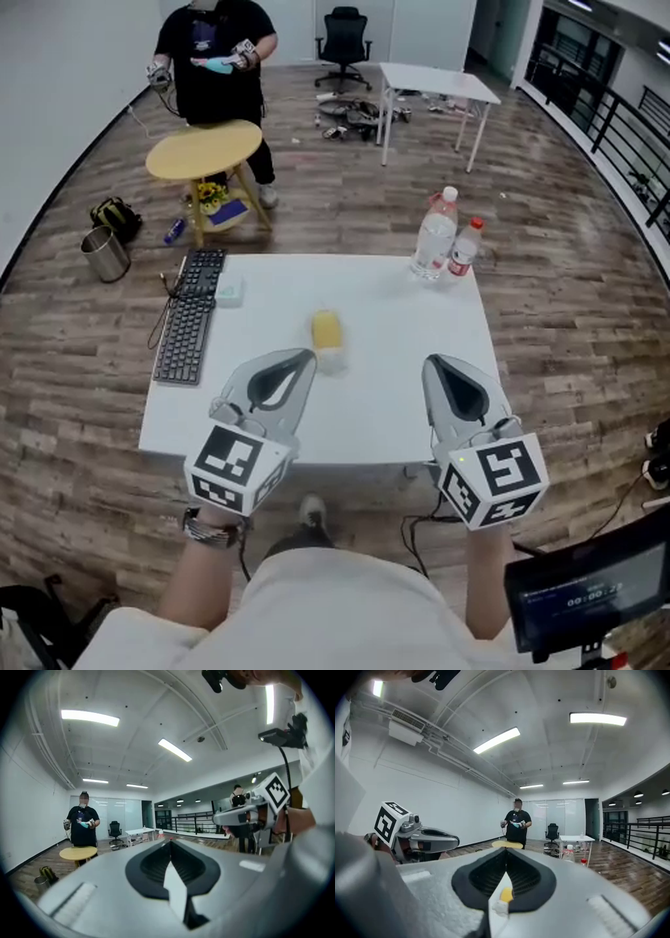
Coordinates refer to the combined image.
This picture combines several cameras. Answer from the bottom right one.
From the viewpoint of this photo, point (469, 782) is 127.7 in away.
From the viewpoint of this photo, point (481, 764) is 141.4 in away.
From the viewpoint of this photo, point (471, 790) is 131.1 in away.
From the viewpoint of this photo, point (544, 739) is 87.1 in away.
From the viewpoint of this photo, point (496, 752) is 122.3 in away.
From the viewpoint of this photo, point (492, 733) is 86.1 in away.
